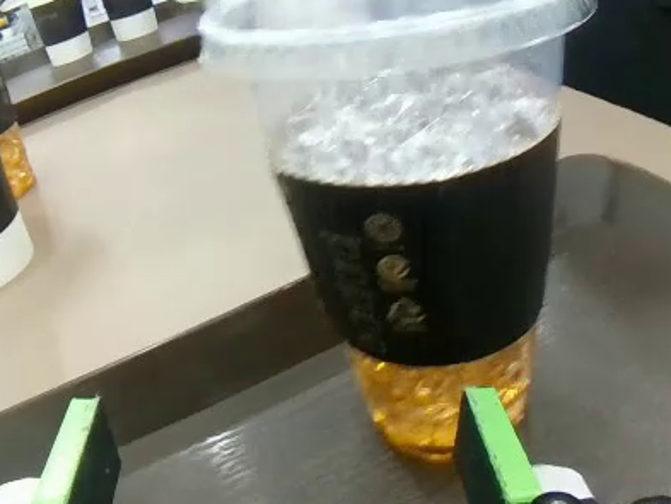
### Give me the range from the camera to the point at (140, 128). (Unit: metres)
approx. 0.517 m

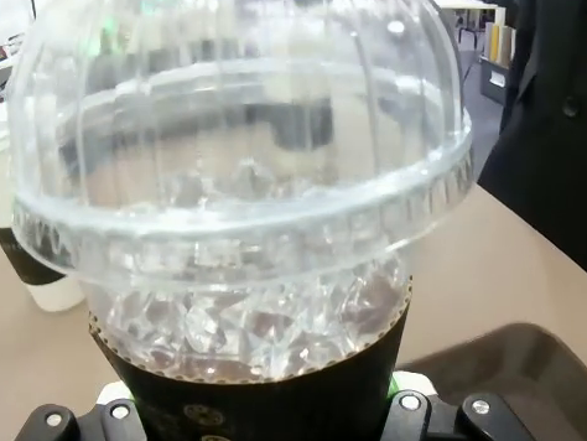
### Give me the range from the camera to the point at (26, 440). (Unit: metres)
approx. 0.085 m

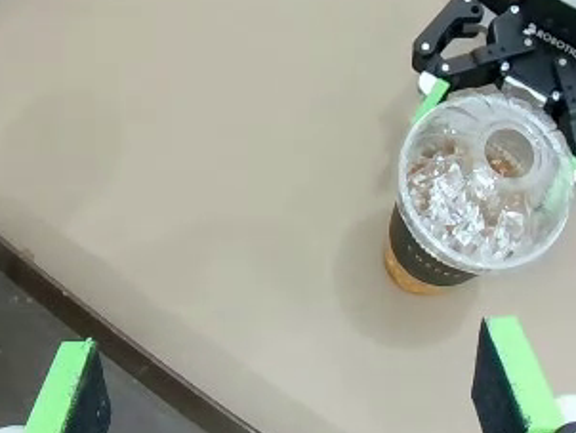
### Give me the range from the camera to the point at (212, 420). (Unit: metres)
approx. 0.423 m

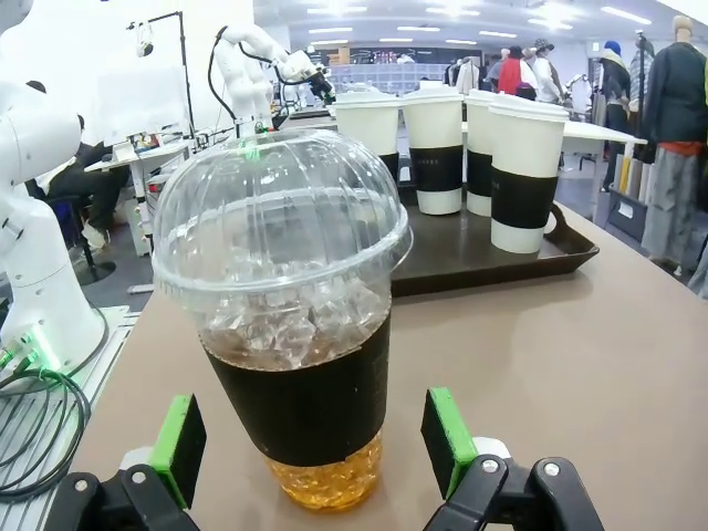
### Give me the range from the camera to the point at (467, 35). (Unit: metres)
approx. 5.063 m

